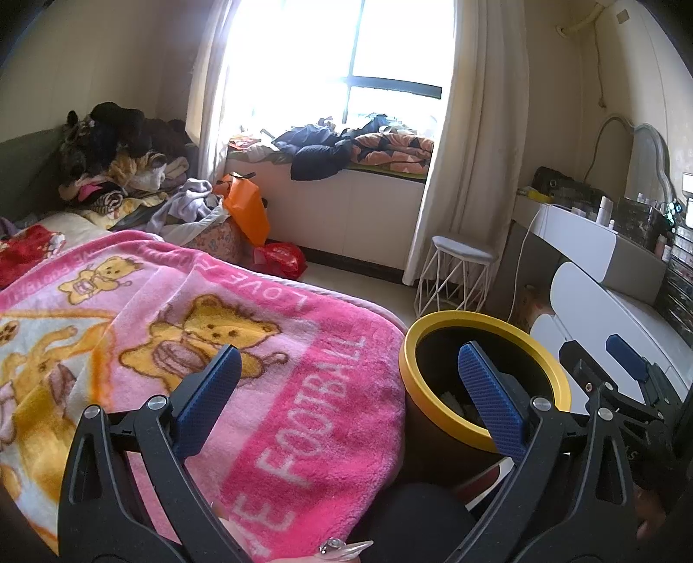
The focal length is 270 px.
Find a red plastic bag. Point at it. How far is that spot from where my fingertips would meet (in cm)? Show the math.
Where the fingertips would meet: at (346, 345), depth ≈ 13.1 cm
Red plastic bag: at (277, 259), depth ≈ 153.3 cm
Ahead = object depth - fingertip depth = 153.3 - 13.1 = 140.2 cm
Right of the fingertips ≈ -40.5 cm
Down from the fingertips ≈ -13.1 cm
Distance = √(ahead² + right² + down²) = √(140.2² + (-40.5)² + (-13.1)²) = 146.5 cm
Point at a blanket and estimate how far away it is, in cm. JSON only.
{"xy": [292, 415], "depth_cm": 24.4}
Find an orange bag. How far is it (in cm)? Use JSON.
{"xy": [244, 206], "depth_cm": 143.2}
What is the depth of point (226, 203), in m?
1.375
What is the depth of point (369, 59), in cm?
175.3
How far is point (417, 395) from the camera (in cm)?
26.5
